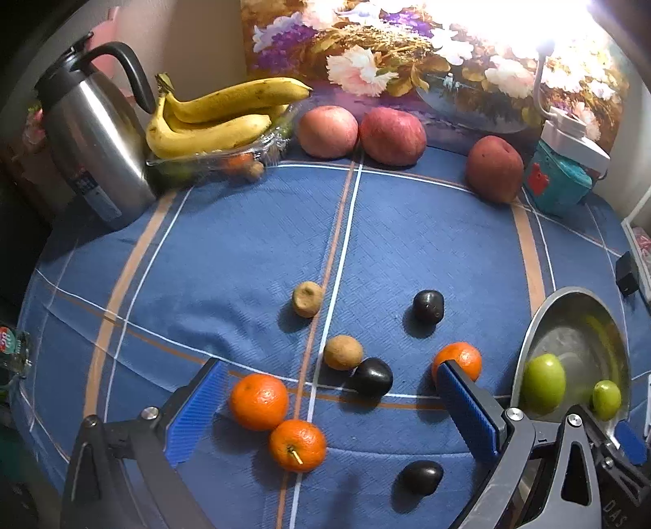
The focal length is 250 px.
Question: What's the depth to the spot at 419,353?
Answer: 177 millimeters

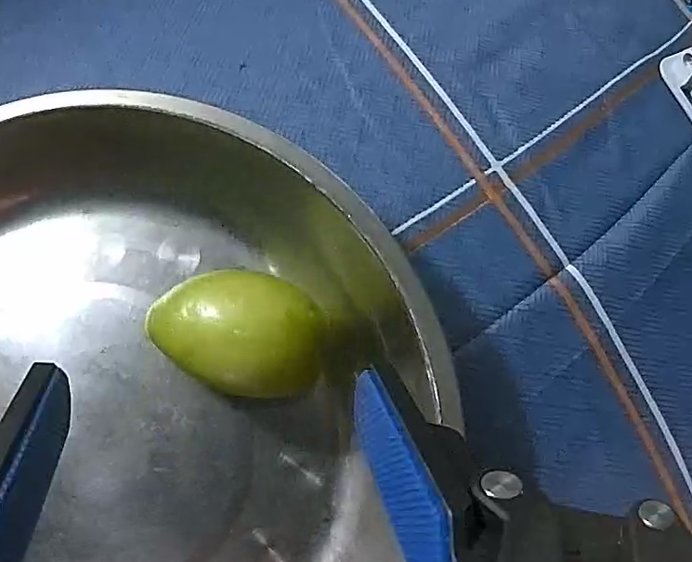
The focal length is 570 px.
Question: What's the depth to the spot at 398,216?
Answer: 209 millimeters

